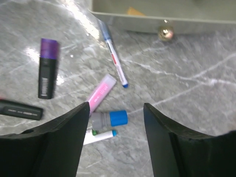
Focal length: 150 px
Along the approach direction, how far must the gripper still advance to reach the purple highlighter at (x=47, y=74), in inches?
3.8
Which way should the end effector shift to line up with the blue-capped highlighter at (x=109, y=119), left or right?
left
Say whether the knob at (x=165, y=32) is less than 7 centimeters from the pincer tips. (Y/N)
N.
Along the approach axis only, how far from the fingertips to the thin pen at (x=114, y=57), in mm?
128
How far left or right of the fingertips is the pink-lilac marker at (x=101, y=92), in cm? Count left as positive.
3.1
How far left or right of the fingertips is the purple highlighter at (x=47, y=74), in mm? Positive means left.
122
